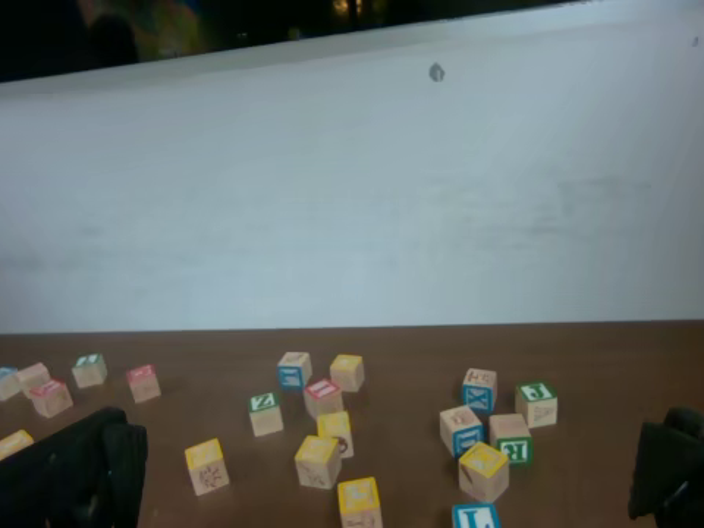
Getting the TCP in line with the cube at pixel 319,453 takes 4.3 centimeters left and 25.8 centimeters down.
The yellow block at pixel 358,493 is located 31.6 centimeters from the end effector's fingertips.
Moving straight along its axis, the tool tip reaches the level of the cube at pixel 319,453 after 24.1 centimeters.
